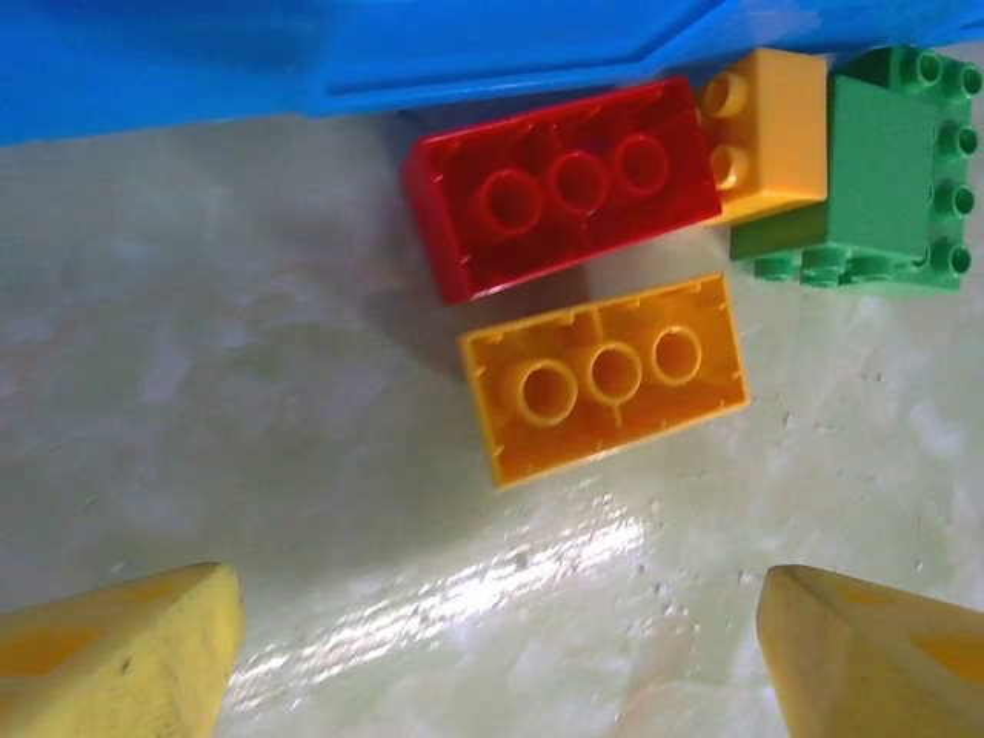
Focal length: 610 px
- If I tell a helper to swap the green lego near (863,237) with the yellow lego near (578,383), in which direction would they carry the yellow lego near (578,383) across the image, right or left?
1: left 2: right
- 2
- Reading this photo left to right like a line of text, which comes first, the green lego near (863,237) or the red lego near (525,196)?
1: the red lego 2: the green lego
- 1
